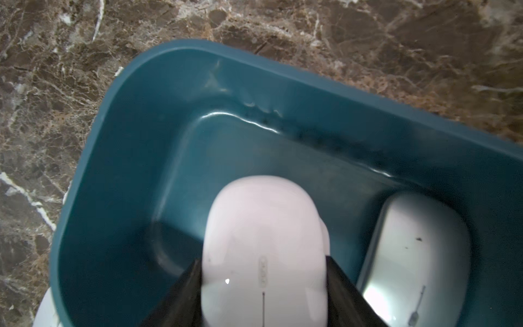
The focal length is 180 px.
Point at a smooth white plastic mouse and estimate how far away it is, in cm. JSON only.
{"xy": [264, 269], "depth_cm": 7.7}
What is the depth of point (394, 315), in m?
0.113
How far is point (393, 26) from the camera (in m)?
0.148
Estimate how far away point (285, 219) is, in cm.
8.3
